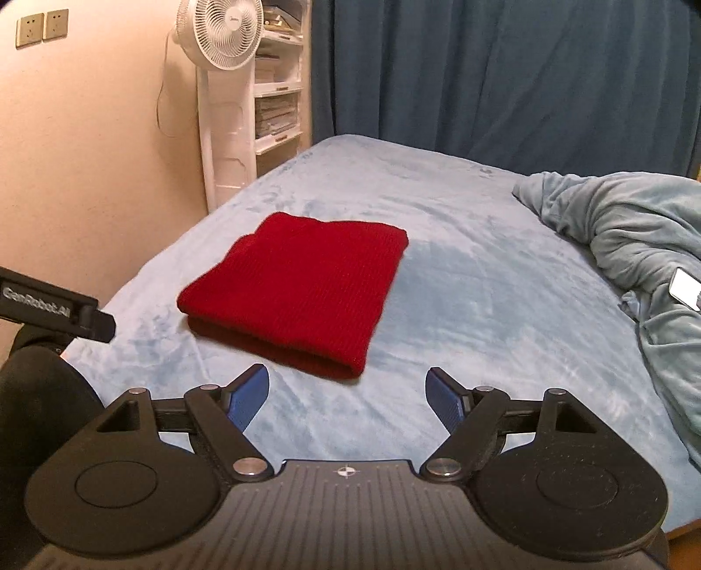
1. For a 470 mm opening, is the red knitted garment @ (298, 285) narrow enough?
yes
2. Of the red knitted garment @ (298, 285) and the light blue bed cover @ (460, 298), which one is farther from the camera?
light blue bed cover
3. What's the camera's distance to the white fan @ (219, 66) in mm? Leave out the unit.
723
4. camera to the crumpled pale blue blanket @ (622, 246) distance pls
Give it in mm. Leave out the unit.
594
